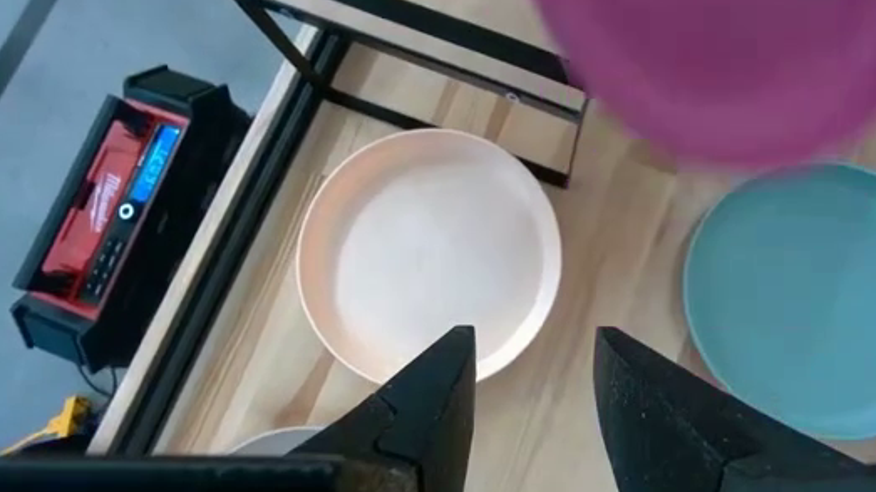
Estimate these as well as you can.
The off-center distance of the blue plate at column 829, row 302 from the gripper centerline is 224 millimetres to the right.
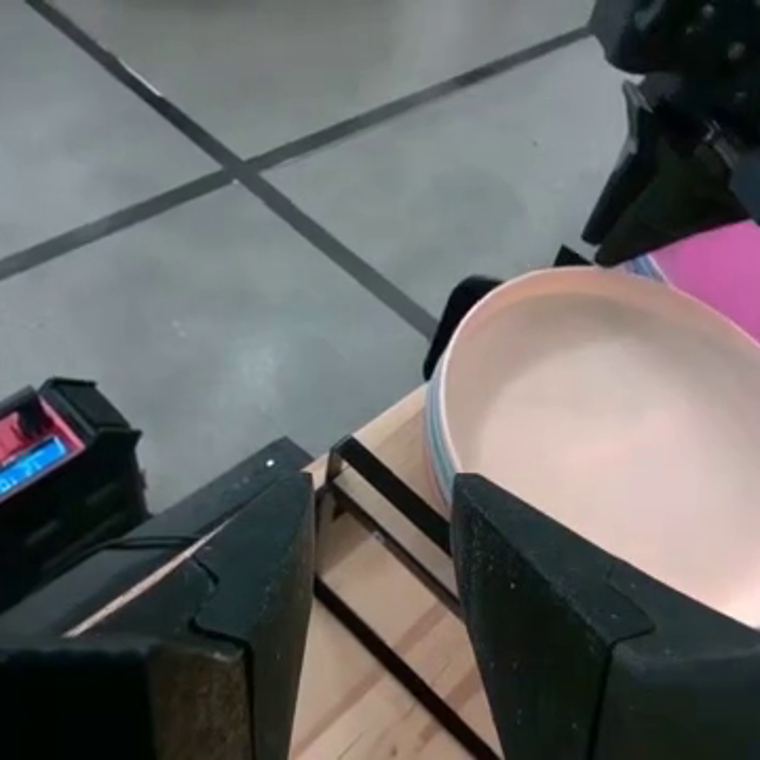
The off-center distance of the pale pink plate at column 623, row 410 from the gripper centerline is 133 millimetres to the right.
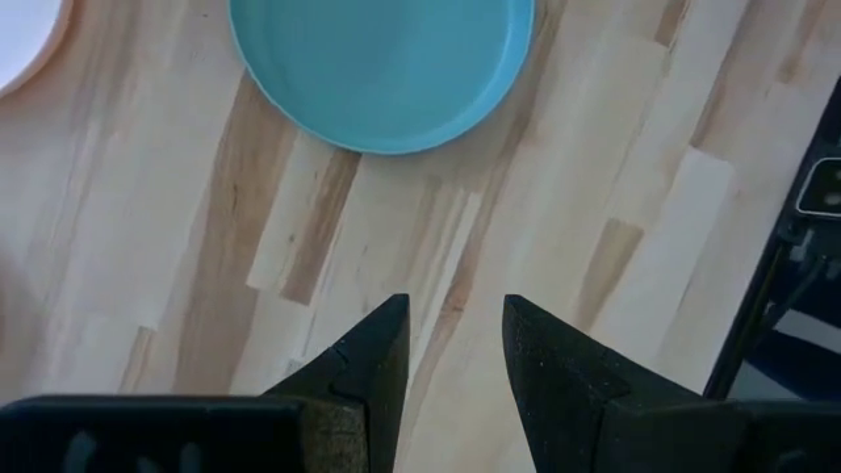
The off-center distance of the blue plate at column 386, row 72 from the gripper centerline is 35 millimetres to the left.
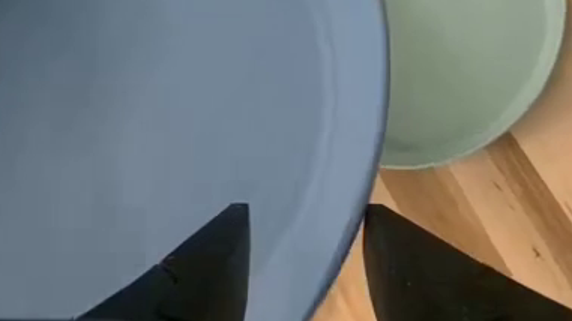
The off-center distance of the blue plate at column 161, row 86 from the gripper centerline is 48 millimetres to the left.
